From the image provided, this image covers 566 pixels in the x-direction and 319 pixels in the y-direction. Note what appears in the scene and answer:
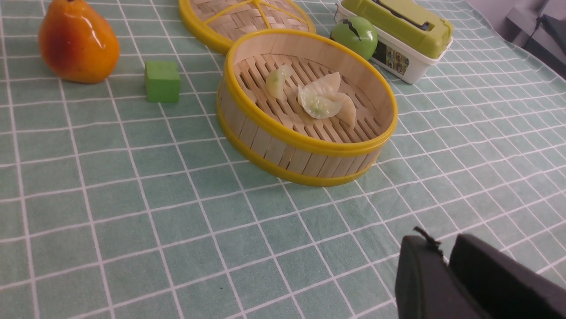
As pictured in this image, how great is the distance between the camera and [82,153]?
401mm

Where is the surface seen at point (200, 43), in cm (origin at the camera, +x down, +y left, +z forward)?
(-18.1, 12.7, 59.9)

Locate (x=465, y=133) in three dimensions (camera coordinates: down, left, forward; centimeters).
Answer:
(-5.4, -30.7, 68.5)

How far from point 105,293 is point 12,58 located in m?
0.305

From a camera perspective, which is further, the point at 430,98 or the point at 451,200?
the point at 430,98

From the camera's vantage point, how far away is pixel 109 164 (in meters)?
0.403

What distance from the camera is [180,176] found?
0.423 meters

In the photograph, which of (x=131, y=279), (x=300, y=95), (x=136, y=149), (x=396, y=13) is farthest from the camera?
(x=396, y=13)

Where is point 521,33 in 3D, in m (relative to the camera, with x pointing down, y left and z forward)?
(-0.362, -0.652, 1.112)

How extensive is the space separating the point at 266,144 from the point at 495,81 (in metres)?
0.677

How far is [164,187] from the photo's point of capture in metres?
0.407

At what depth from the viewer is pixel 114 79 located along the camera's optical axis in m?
0.485

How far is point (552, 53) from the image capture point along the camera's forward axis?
107.0 cm

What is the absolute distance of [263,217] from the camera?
422 millimetres

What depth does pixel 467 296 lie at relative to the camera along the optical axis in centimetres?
9.2

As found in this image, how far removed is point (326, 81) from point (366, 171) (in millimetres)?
130

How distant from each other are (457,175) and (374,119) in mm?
168

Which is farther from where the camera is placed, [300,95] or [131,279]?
[300,95]

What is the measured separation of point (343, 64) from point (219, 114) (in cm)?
20.2

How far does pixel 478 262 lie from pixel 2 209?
14.71 inches

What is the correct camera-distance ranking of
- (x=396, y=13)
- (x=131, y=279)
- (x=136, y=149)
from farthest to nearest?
(x=396, y=13), (x=136, y=149), (x=131, y=279)

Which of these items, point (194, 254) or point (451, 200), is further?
point (451, 200)

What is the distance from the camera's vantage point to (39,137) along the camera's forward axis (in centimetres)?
39.7
